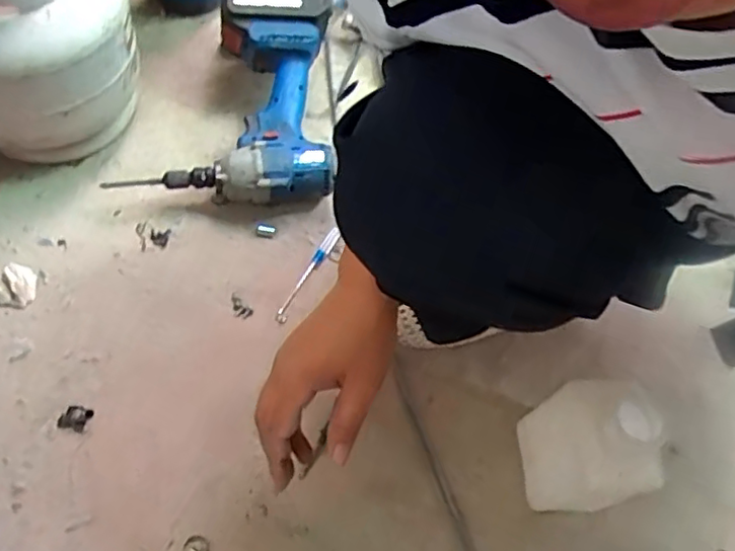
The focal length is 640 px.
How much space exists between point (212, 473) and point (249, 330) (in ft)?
0.455

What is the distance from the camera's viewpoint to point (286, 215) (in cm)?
68.4

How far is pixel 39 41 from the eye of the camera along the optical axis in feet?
1.830

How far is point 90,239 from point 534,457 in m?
0.468

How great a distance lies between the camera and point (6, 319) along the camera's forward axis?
57.9 centimetres

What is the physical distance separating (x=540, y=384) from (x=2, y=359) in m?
0.509

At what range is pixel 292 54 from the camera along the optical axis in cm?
69.4

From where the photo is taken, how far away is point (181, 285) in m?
0.624

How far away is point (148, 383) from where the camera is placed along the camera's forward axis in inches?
22.75

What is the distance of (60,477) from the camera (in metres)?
0.522

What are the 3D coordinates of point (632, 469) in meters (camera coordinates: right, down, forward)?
(0.187, 0.139, 0.477)

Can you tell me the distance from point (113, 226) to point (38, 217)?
81 millimetres

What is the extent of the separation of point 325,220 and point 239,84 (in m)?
0.214

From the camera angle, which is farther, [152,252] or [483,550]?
[152,252]

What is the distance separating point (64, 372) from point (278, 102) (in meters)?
0.349

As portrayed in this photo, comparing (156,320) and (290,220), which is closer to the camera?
(156,320)

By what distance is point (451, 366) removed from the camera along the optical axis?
0.626 meters

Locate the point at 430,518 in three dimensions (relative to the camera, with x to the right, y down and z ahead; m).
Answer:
(0.052, 0.207, 0.554)

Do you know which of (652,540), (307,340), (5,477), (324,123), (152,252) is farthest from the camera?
(324,123)

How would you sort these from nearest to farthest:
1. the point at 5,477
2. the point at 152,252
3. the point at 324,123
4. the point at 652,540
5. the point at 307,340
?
the point at 307,340, the point at 5,477, the point at 652,540, the point at 152,252, the point at 324,123

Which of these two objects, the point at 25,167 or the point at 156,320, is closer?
the point at 156,320

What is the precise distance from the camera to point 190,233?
651 millimetres

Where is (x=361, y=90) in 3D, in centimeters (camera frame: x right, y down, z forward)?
(-1.0, -23.2, 80.2)
